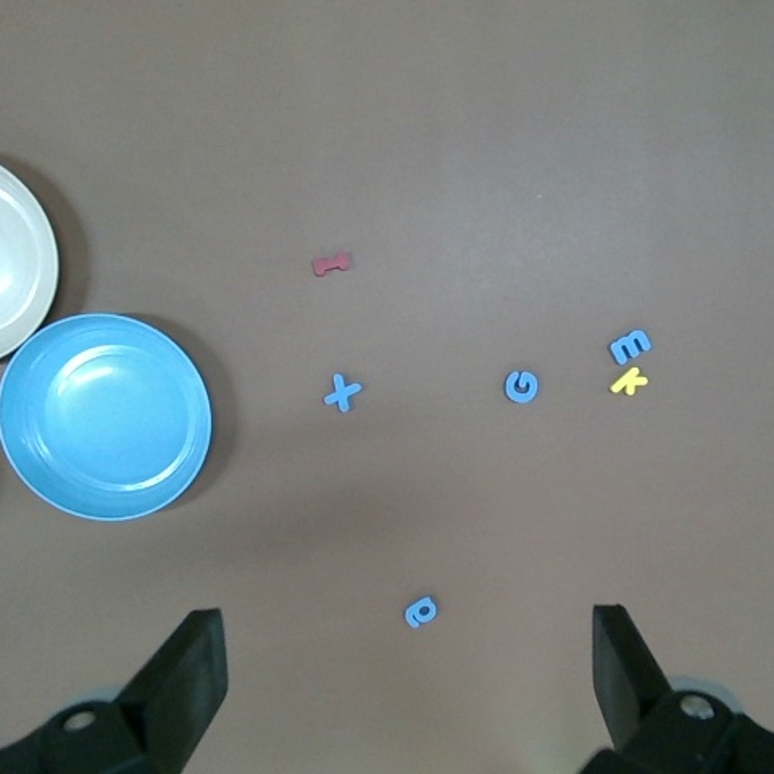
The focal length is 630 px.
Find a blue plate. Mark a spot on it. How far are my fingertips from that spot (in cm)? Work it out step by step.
Where the fingertips would meet: at (410, 616), depth ≈ 16.4 cm
Blue plate: at (102, 402), depth ≈ 59.9 cm
Forward = object depth - fingertip depth = 59.9 - 16.4 = 43.5 cm
Right of the fingertips ≈ -32.7 cm
Down from the fingertips ≈ -4.7 cm
Total distance = sqrt(forward^2 + right^2 + down^2) = sqrt(43.5^2 + (-32.7)^2 + (-4.7)^2) = 54.6 cm
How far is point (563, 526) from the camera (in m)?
0.642
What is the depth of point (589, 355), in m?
0.622
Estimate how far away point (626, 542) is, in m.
0.648
